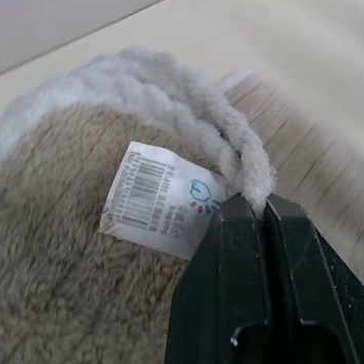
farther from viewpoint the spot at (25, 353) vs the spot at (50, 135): spot at (50, 135)
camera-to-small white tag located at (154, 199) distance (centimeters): 10
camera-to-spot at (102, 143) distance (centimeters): 12
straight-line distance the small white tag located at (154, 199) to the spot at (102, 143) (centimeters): 3
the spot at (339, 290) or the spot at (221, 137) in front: spot at (339, 290)
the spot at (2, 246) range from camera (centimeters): 10
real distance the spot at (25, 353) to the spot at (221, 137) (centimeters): 7
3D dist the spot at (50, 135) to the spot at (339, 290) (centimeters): 9
